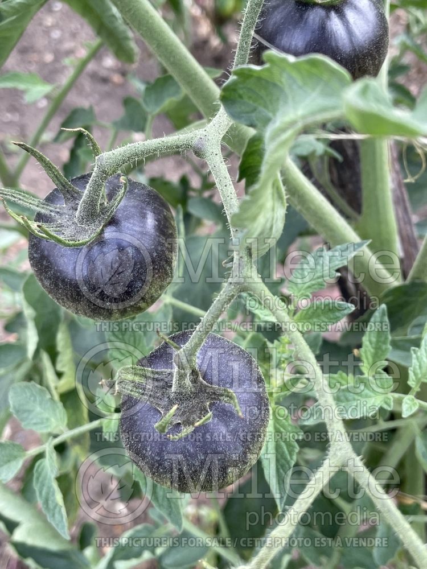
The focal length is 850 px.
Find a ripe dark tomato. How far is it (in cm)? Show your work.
Location: (209, 438)
Edge pixels: (156, 482), (251, 357)
Size in the image = sqrt((251 - 156)^2 + (482 - 357)^2) = 157 px
Actual size: about 4.8 cm
Depth = focal length * actual size / size in the image = 850 * 4.8 / 157 = 26.0 cm
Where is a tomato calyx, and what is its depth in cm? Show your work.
Location: (172, 397)
Edge pixels: (107, 381), (242, 415)
Size in the image = sqrt((242 - 107)^2 + (415 - 381)^2) = 139 px
Actual size: about 4.1 cm
Depth = focal length * actual size / size in the image = 850 * 4.1 / 139 = 25.1 cm
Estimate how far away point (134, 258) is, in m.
0.27
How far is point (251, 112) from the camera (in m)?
0.22
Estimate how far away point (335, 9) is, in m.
0.28
